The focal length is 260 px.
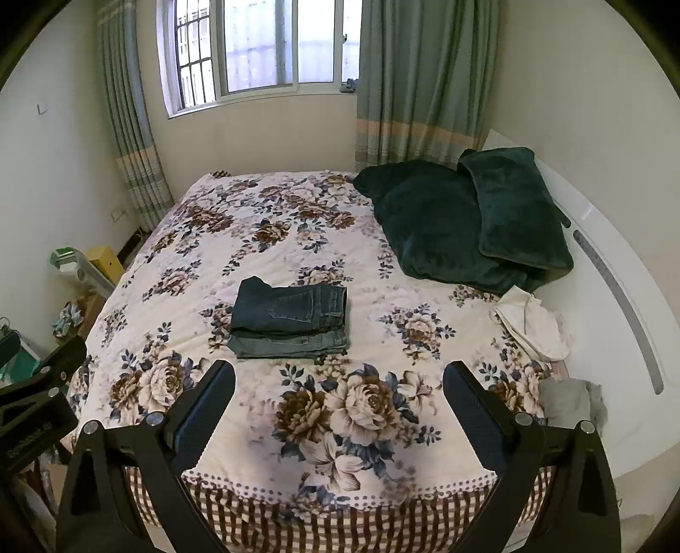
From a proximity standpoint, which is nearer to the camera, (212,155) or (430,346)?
(430,346)

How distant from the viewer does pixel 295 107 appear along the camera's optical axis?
4.665 ft

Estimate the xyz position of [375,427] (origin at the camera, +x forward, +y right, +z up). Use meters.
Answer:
(0.599, 0.092, -0.356)

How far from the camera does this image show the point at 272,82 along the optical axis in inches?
55.59

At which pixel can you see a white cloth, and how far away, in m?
(531,323), 0.763 m

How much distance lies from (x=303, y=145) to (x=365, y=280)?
1.219 metres

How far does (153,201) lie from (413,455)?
2.459 m

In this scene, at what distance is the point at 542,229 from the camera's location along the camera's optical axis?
74.6 centimetres

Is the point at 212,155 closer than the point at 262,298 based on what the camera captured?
No

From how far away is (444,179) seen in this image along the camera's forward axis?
103.5cm

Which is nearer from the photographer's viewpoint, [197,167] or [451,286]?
[451,286]

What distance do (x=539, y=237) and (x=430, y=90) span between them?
1192 mm

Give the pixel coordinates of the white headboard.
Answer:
[616, 277]

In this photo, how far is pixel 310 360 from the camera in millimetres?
729

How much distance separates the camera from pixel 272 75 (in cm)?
136.6

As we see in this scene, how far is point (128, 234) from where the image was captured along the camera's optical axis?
1.788 meters

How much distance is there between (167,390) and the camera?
24.23 inches

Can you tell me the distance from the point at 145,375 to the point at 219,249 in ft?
2.017

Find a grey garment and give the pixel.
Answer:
(570, 402)

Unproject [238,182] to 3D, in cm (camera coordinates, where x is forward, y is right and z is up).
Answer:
(148.5, -64.4, 67.1)
